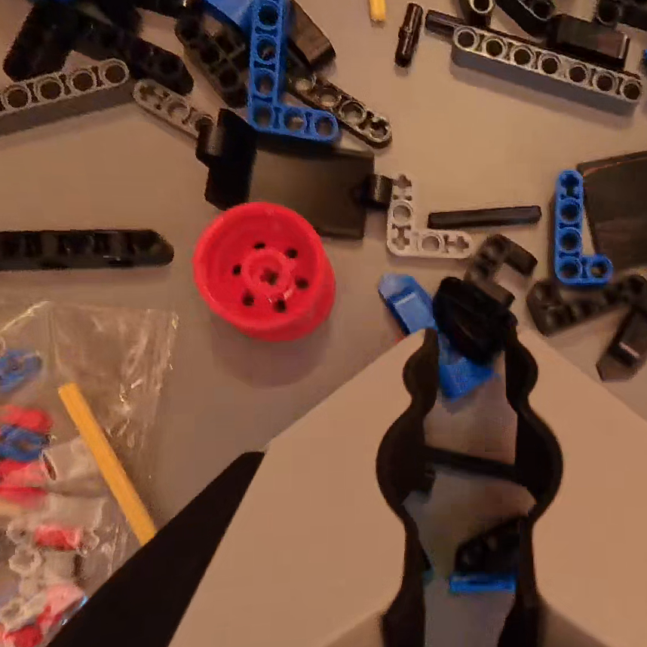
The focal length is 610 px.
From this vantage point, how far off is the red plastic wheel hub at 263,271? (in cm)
The depth is 16.5 centimetres.
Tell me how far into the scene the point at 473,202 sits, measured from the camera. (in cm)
Depth: 17.0 centimetres.
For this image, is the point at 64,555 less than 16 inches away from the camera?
Yes.
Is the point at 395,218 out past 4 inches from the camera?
Yes.
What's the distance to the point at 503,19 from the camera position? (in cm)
17.8 centimetres, roughly.
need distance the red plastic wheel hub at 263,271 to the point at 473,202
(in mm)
Just about 60 millimetres.
